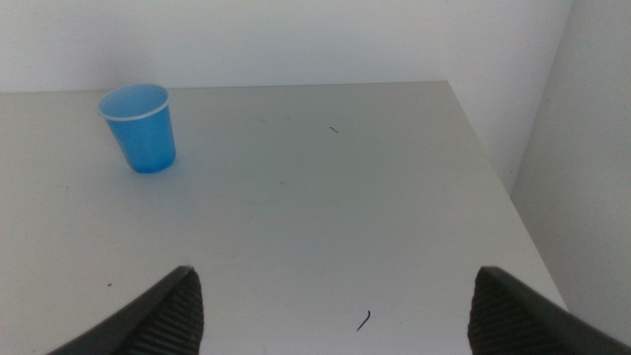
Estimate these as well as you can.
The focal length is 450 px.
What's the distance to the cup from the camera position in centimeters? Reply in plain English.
Roughly 45 cm from the viewpoint.
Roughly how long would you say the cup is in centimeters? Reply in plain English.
Around 9 cm long.
